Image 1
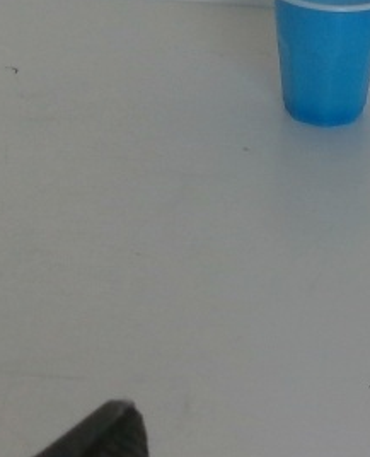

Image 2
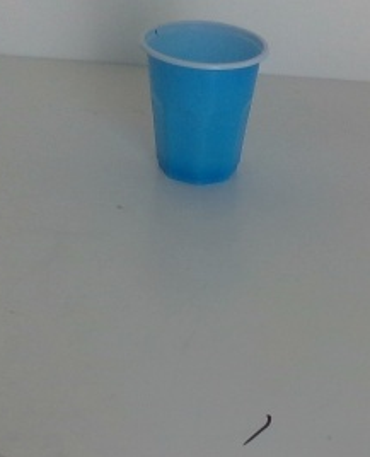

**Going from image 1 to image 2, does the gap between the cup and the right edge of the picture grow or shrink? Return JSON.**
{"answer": "grow"}

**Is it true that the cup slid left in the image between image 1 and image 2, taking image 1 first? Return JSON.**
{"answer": "yes"}

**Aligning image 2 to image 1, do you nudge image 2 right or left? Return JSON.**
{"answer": "right"}

